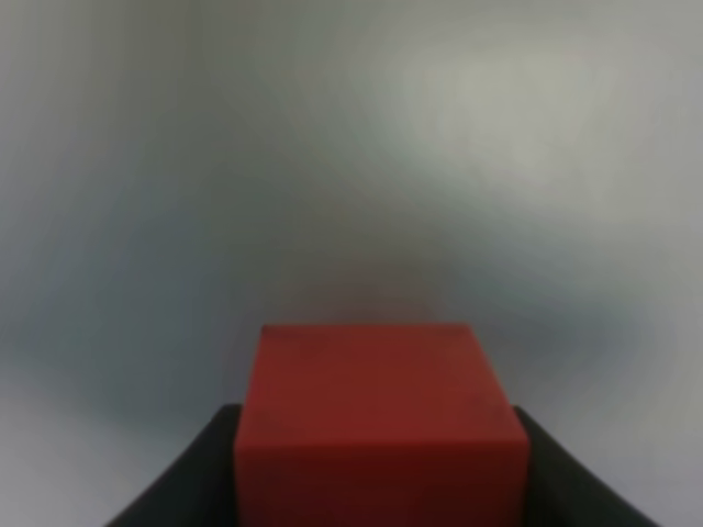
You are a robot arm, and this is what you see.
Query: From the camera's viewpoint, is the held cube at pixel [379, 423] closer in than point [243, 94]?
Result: yes
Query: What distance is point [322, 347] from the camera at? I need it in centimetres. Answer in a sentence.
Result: Point [322, 347] has a depth from the camera of 12.0 centimetres.
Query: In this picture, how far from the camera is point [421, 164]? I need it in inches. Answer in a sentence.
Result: Seen from the camera, point [421, 164] lies at a depth of 5.3 inches.
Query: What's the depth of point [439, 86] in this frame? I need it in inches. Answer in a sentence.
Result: Along the camera's viewing axis, point [439, 86] is 5.1 inches out.
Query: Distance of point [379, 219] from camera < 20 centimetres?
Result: yes
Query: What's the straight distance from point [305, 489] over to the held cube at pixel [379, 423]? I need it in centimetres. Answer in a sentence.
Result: Point [305, 489] and the held cube at pixel [379, 423] are 1.4 centimetres apart.
